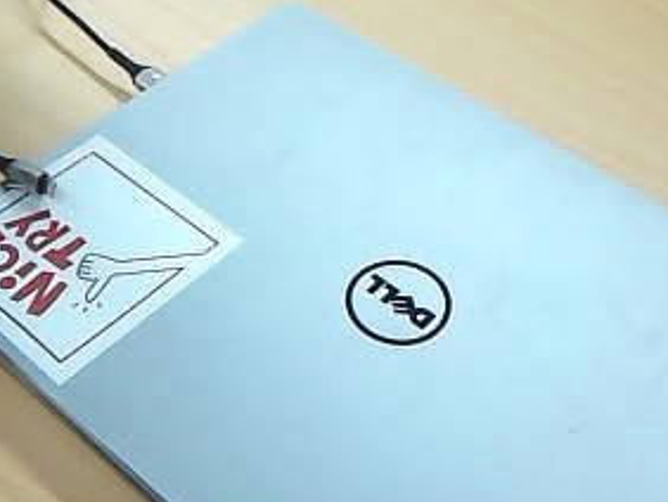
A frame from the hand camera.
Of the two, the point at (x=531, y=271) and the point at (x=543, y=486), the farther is the point at (x=531, y=271).
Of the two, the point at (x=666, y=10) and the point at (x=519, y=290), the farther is the point at (x=666, y=10).
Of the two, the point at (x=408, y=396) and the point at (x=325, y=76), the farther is the point at (x=325, y=76).
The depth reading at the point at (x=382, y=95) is 49 cm.
